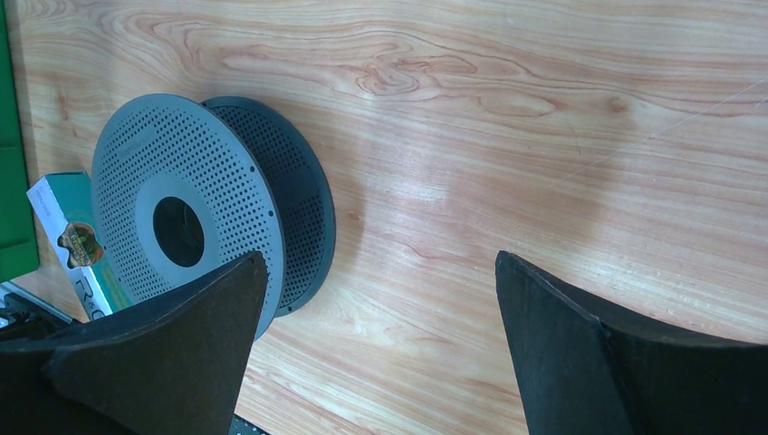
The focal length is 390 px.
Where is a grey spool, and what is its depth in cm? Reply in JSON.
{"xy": [273, 140], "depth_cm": 30.8}
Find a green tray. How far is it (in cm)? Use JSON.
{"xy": [20, 262], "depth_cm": 49.5}
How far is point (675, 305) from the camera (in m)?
0.221
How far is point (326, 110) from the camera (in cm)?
28.6
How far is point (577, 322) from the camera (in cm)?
8.5
